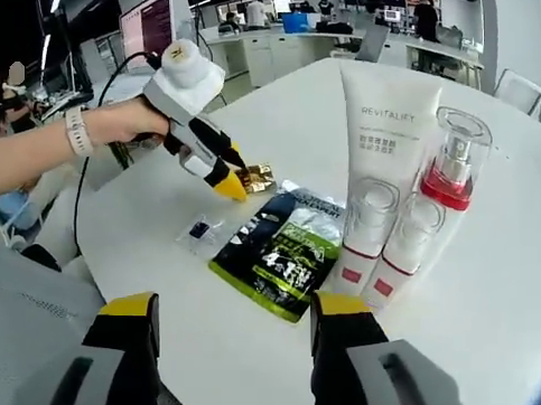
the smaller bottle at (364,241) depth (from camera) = 13.9 cm.
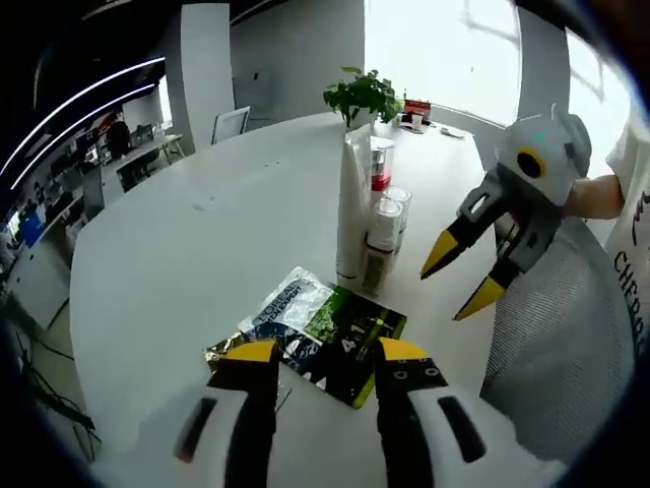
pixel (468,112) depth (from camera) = 163.7 cm.
